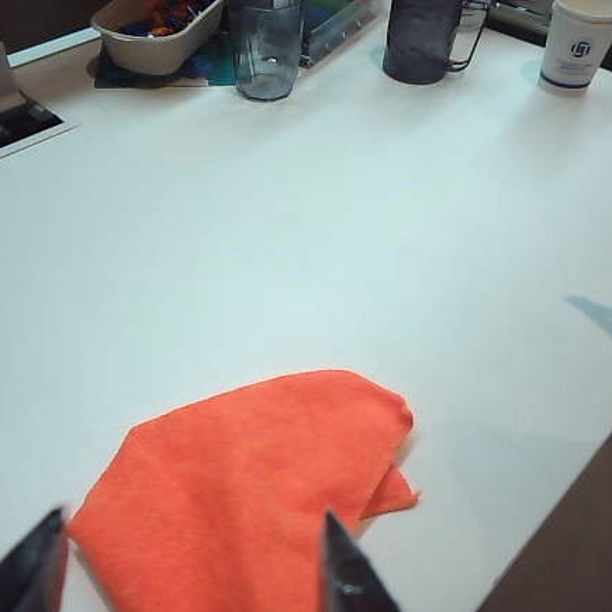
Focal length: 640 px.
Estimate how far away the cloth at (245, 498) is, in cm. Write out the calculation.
Real size: about 18.8 cm
Edge pixels: (78, 510), (408, 487)
Apparent size = sqrt((408 - 78)^2 + (510 - 487)^2) = 331 px
Depth = focal length * real size / apparent size = 640 * 18.8 / 331 = 36.4 cm
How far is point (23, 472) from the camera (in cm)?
38.8
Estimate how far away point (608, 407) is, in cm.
42.4
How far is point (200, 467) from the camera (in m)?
0.369
